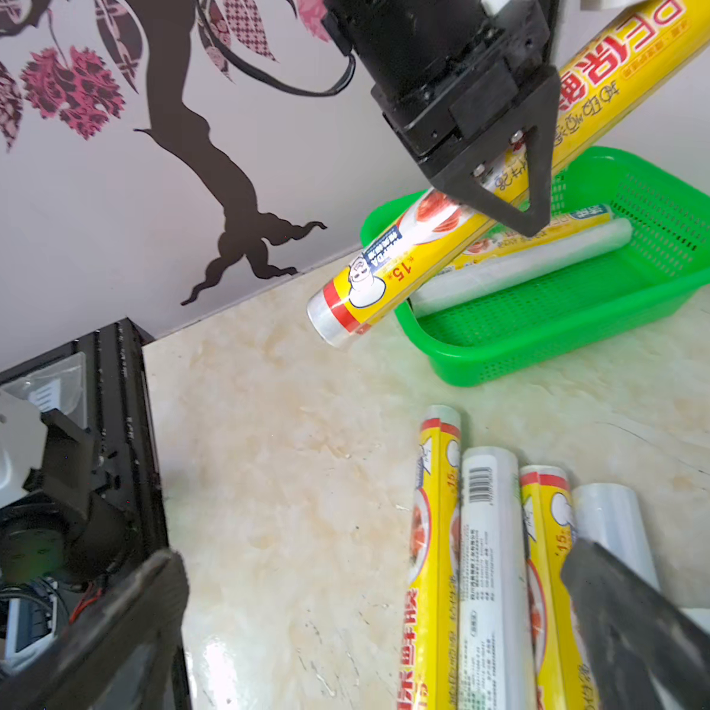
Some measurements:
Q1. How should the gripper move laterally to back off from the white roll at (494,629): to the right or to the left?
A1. Left

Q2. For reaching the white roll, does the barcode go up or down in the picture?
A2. Down

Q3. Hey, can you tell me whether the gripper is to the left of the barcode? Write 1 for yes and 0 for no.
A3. 1

